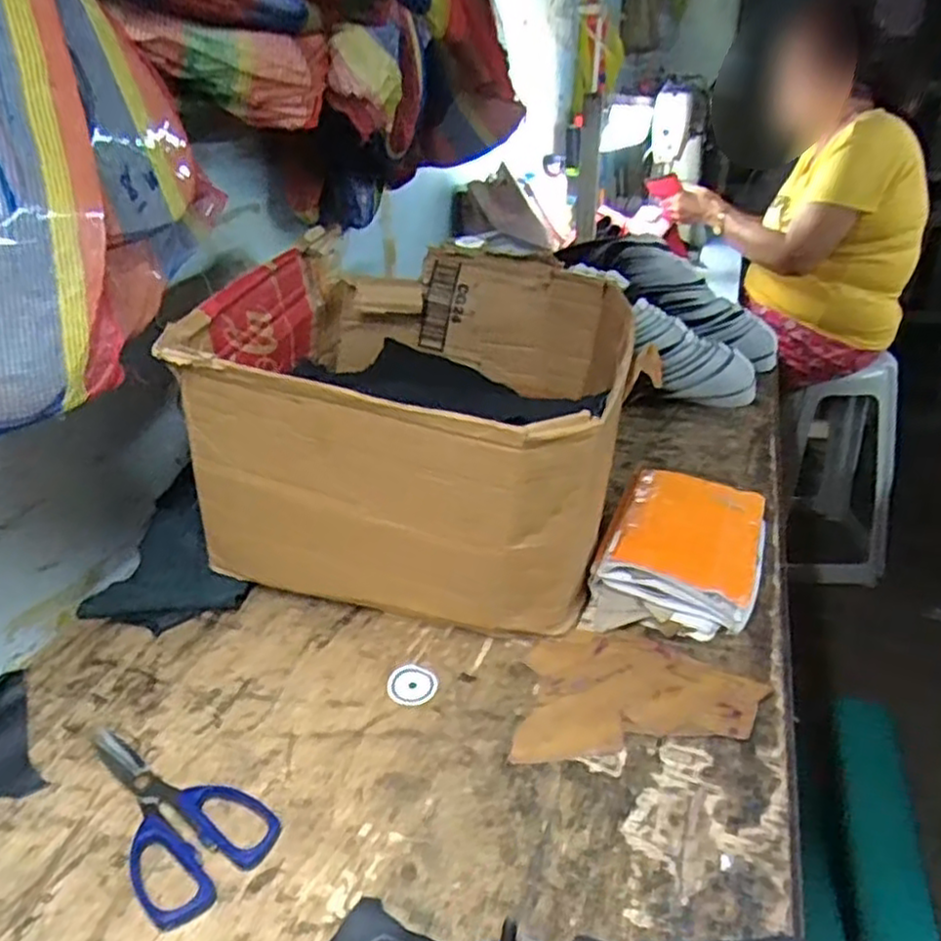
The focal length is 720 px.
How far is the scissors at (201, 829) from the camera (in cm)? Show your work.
Opposite edges: (92, 741), (281, 826)
Physical size across the view: about 14.1 cm
Apparent size = sqrt((281 - 92)^2 + (826 - 741)^2) = 207 px
Depth = focal length * physical size / apparent size = 720 * 14.1 / 207 = 49.0 cm
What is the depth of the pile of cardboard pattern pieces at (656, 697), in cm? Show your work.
Opposite edges: (523, 719), (771, 689)
Physical size across the view: about 20.2 cm
Apparent size = sqrt((771 - 523)^2 + (719 - 689)^2) = 250 px
Depth = focal length * physical size / apparent size = 720 * 20.2 / 250 = 58.2 cm
